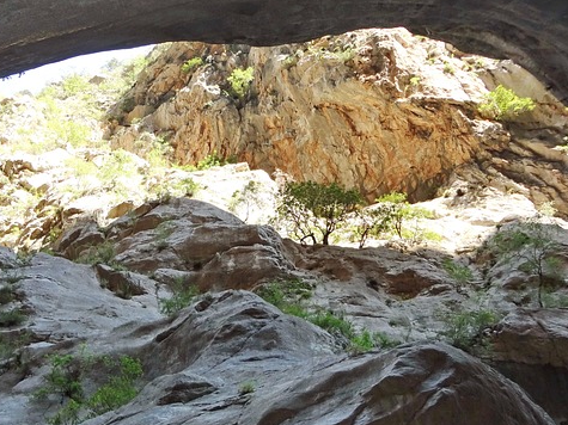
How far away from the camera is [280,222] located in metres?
23.3

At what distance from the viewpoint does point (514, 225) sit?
67.4 feet

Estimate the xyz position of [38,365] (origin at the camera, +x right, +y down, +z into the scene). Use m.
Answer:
(-4.26, 2.67, 10.81)

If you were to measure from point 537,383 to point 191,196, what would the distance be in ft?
52.6

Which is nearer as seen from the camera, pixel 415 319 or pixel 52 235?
pixel 415 319

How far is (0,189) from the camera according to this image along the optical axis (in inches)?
1173

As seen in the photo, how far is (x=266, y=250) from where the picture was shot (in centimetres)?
1913

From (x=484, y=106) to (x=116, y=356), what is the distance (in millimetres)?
22263

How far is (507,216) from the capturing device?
23100 mm

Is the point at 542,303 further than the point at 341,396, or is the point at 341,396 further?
the point at 542,303

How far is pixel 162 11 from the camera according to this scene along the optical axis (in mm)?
4477

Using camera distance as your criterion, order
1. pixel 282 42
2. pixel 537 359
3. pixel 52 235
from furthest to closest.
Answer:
pixel 52 235 > pixel 537 359 > pixel 282 42

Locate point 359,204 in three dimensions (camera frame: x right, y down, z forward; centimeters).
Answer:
(308, -32, 2534)

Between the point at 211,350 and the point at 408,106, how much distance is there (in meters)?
21.7

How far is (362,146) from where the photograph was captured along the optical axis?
29.6 metres

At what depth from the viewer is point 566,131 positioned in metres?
27.1

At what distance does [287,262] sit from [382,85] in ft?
41.5

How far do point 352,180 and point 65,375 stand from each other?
2139cm

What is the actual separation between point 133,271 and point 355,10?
14390 millimetres

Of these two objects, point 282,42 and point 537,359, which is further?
point 537,359

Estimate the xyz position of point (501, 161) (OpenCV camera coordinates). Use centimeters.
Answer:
(951, -222, 2704)

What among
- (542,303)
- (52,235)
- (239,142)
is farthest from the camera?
(239,142)

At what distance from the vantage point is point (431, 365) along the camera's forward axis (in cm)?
497
